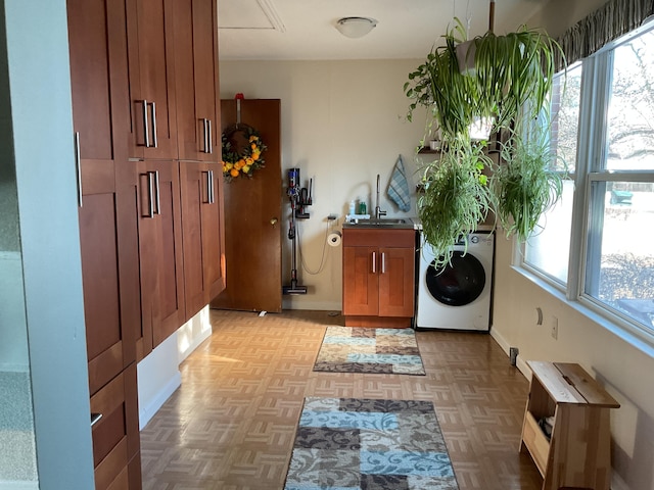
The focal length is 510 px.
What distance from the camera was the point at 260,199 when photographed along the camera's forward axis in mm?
4852

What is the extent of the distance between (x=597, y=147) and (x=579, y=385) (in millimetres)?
1182

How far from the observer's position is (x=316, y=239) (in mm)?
5066

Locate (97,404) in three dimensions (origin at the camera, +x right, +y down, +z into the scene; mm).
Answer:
(-559, 390, 1250)

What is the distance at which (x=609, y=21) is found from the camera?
2.25 meters

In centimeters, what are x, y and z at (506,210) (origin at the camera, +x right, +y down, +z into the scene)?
(83, -16, 238)

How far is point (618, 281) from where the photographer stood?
2381 mm

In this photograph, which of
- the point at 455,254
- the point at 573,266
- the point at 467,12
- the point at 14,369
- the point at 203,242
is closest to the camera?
the point at 14,369

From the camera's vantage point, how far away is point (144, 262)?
5.38ft

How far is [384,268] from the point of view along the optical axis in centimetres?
440

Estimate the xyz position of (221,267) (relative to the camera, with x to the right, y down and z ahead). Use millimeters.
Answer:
(-523, 114, 2535)

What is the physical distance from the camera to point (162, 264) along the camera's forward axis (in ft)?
5.89

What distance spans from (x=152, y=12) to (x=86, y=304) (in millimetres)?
1013

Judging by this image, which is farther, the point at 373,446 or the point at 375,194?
the point at 375,194

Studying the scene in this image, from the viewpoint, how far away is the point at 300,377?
343cm

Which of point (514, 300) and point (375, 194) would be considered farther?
point (375, 194)

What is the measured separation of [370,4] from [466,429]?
2590 millimetres

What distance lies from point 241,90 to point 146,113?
3495mm

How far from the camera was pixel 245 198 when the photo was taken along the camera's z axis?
192 inches

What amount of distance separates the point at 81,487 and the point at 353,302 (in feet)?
12.0

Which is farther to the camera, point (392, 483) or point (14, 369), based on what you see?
point (392, 483)

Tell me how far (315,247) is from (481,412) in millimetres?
2555

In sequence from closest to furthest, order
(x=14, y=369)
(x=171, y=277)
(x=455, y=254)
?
(x=14, y=369), (x=171, y=277), (x=455, y=254)
